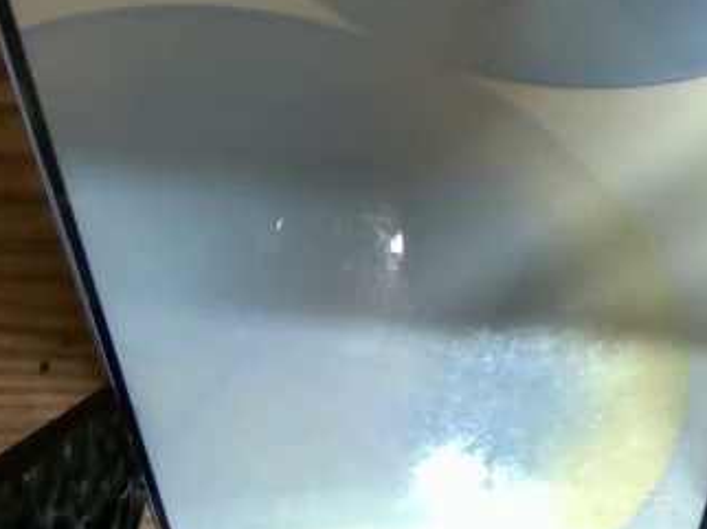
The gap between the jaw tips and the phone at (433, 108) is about 4.9 cm.
